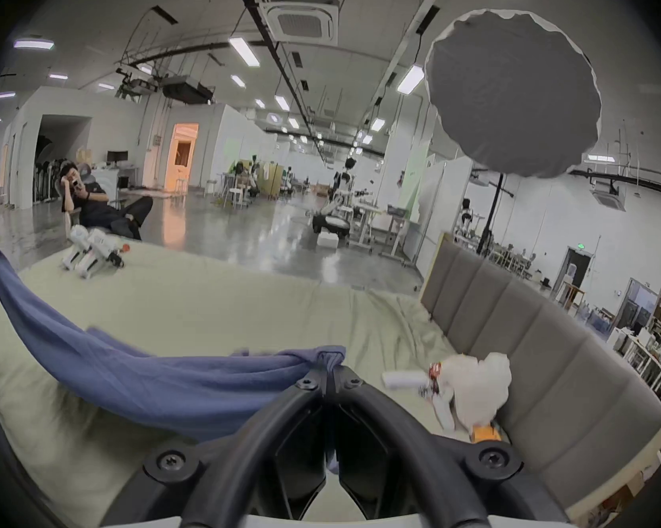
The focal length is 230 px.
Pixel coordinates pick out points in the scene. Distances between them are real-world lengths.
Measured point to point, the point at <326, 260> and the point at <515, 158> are 8.0 ft apart.
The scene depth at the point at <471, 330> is 2.2 ft.
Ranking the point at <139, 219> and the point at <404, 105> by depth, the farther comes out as the point at <404, 105>.
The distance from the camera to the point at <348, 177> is 12.4 ft.
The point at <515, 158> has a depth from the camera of 2.4 ft.
